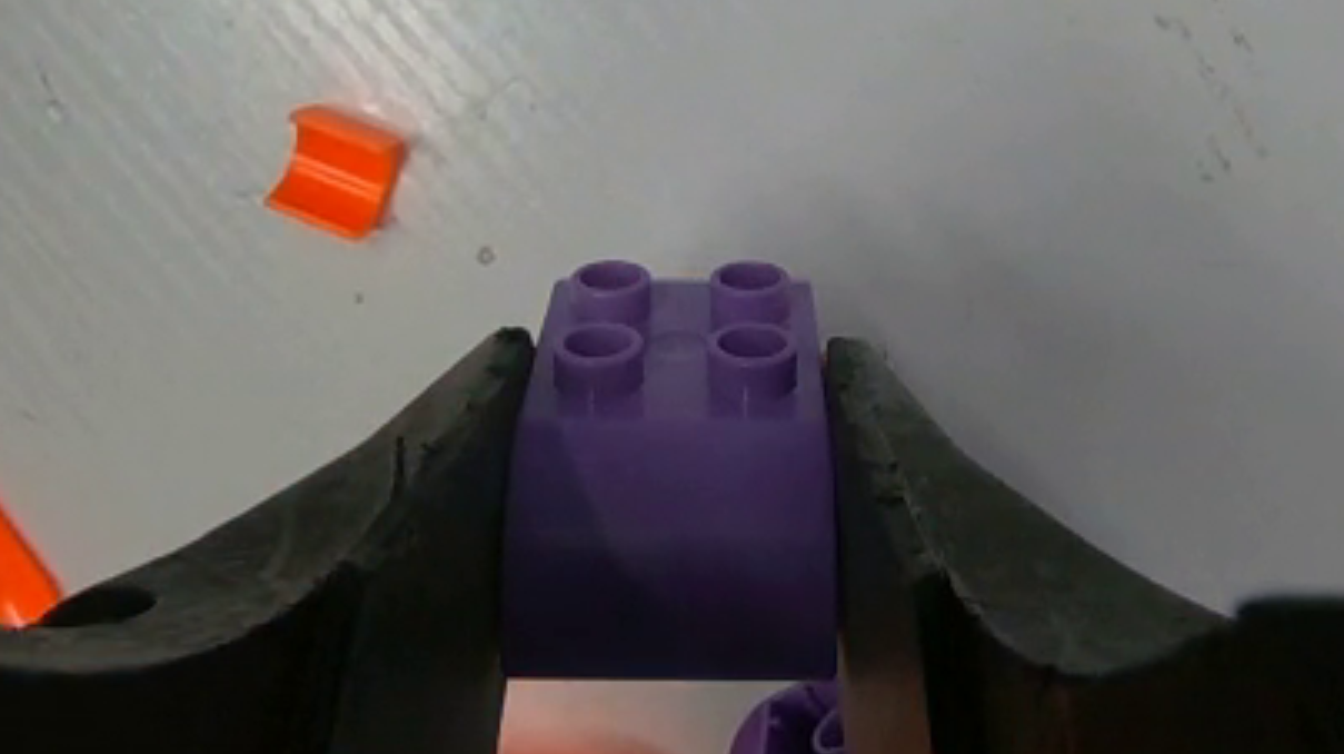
(1) Suppose the purple brick near x=672, y=462 slid a tiny bit right within the picture. Would its on-screen distance from the orange clip grow?
[A] no [B] yes
Solution: B
(2) If the arm drove the camera straight at either of the orange clip or the purple brick near x=672, y=462 at the same speed, which would leave less time to stop before impact?
[A] the purple brick [B] the orange clip
Solution: A
(3) A time-of-flight sensor at the camera times light round trips. Which gives the shorter round trip: the orange clip or the purple brick near x=672, y=462?
[A] the purple brick [B] the orange clip
Solution: A
(4) To line the orange clip up vertically with the purple brick near x=672, y=462 in the picture, must the orange clip slide to the right?
[A] yes [B] no
Solution: A
